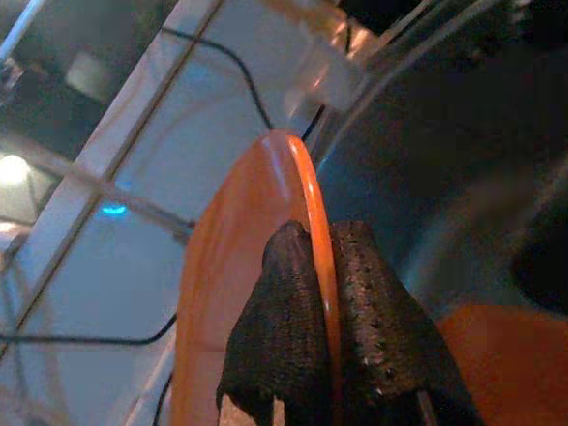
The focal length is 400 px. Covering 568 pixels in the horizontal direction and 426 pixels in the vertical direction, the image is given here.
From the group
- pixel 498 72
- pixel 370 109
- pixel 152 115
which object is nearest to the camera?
pixel 498 72

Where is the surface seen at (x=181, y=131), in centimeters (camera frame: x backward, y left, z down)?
(-50.7, 13.2, -10.4)

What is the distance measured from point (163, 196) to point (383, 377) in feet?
1.550

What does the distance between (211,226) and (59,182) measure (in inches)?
12.78

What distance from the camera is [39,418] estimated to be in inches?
17.49

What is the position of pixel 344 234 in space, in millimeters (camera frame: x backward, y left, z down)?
(-82, -13, 4)

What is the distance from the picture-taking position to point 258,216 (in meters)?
0.153

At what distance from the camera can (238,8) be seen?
20.54 inches

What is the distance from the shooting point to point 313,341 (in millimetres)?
62

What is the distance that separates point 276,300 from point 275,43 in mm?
530

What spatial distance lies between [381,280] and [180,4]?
52.5cm

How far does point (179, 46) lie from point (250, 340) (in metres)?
0.504

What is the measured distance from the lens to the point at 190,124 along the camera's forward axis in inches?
20.07

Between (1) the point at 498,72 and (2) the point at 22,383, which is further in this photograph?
(2) the point at 22,383

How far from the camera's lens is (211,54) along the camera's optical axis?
1.681 feet

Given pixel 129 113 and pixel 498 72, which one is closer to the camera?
pixel 498 72

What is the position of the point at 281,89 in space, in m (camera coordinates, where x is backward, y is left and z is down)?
(-0.544, 0.004, -0.171)

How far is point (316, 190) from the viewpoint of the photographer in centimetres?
9.1

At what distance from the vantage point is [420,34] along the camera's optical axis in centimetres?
35.7

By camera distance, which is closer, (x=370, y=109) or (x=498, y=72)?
(x=498, y=72)

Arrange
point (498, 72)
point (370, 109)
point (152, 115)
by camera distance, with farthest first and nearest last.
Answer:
point (152, 115) > point (370, 109) > point (498, 72)

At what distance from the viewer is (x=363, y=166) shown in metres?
0.451

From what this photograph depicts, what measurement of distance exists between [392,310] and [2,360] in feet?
1.683
